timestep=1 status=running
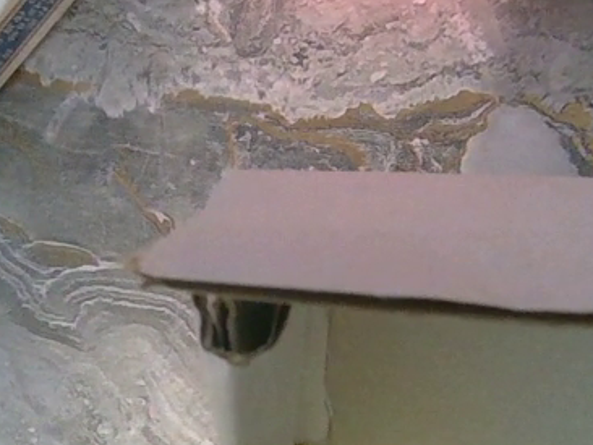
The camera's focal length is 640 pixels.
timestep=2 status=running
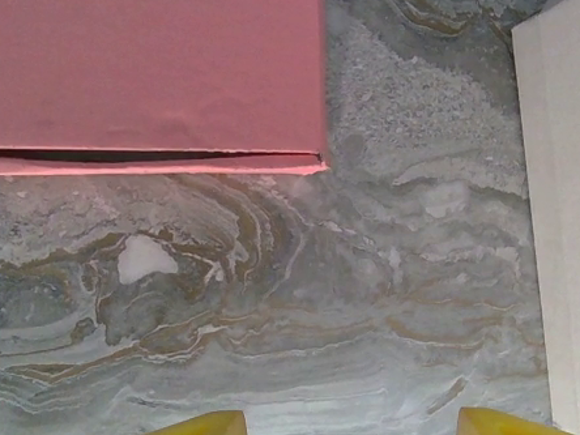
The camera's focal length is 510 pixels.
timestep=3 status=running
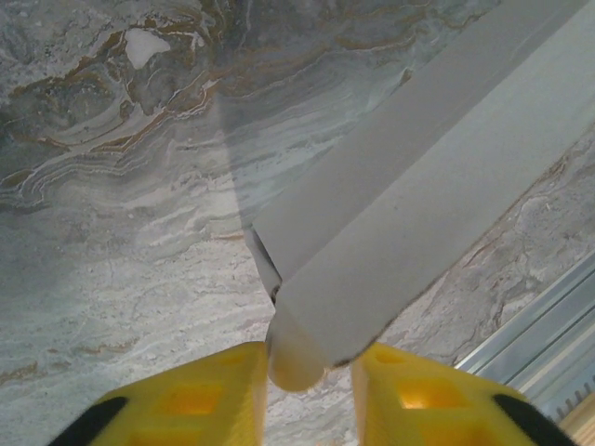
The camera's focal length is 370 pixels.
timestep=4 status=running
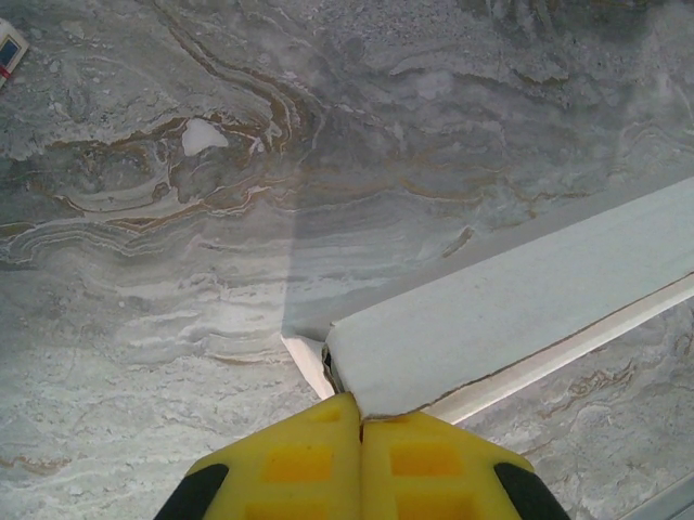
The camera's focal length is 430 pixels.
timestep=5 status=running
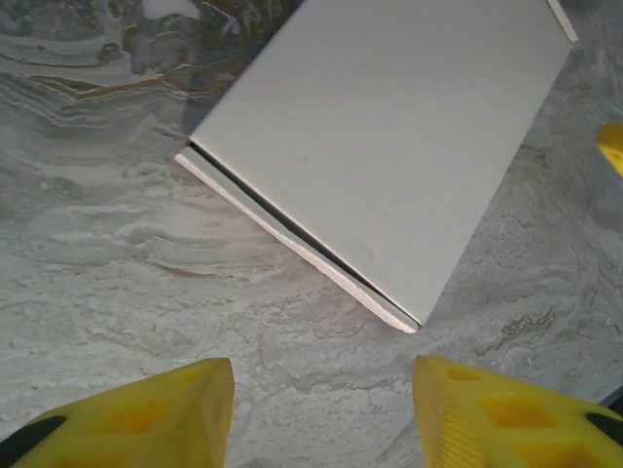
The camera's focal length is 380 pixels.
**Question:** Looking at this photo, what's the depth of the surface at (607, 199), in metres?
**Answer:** 0.288

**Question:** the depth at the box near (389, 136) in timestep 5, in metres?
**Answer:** 0.165

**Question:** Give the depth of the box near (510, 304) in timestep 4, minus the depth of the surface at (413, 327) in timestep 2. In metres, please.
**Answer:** -0.127

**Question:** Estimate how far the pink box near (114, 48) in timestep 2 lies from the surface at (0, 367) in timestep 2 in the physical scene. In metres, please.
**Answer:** 0.119

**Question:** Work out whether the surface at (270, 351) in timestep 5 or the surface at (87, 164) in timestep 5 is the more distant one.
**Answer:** surface at (270, 351) in timestep 5

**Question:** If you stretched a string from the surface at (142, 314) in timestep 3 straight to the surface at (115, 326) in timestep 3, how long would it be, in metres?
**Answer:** 0.016

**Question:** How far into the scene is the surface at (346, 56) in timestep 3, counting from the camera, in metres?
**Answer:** 0.215

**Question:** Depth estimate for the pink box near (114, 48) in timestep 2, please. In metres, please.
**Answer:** 0.173

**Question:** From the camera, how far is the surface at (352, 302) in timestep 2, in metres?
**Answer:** 0.222

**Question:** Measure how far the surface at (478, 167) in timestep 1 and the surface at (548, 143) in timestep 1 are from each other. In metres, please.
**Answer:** 0.013

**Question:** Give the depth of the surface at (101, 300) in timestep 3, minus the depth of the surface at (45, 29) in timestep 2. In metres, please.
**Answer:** 0.037

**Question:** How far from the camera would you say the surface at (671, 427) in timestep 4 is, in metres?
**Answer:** 0.275

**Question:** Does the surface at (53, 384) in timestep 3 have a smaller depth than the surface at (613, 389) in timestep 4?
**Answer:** Yes

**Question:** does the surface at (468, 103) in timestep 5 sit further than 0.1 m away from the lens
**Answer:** Yes

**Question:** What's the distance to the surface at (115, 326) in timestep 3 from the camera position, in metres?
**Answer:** 0.210

